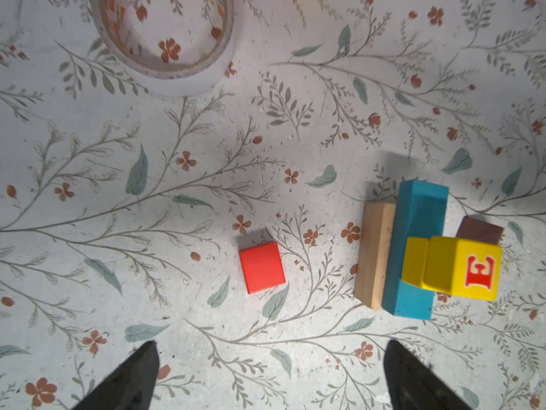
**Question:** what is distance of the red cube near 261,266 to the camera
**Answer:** It's about 18cm away.

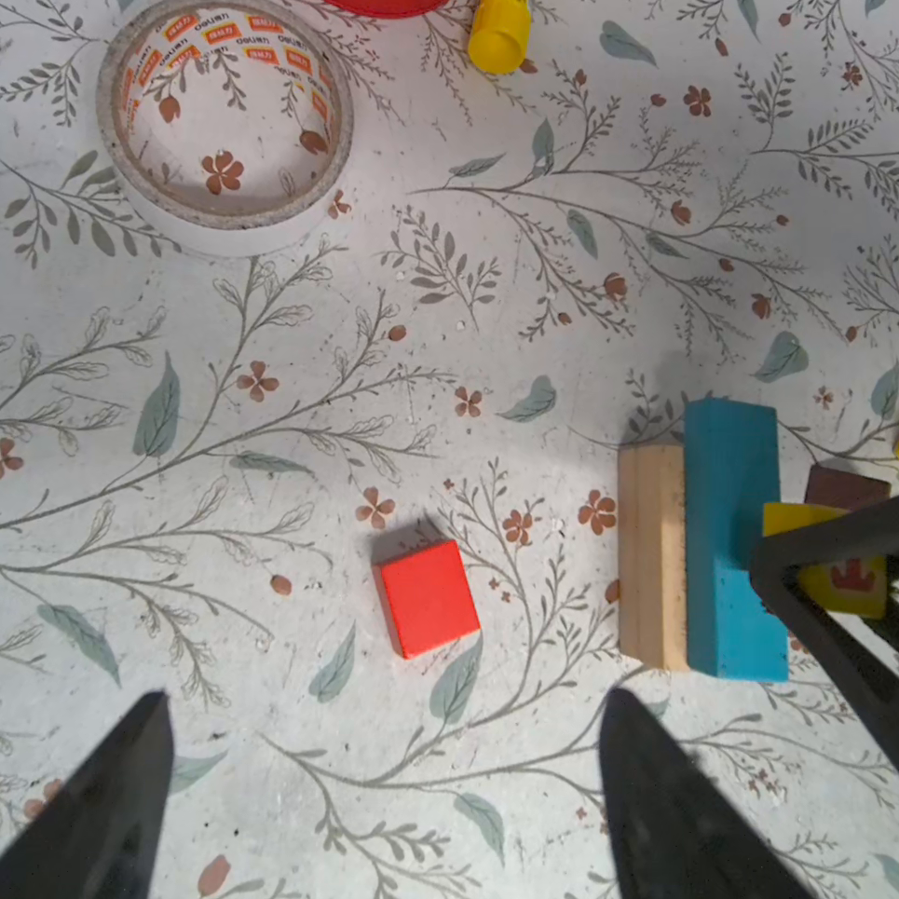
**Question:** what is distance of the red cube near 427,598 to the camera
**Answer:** It's about 22cm away.

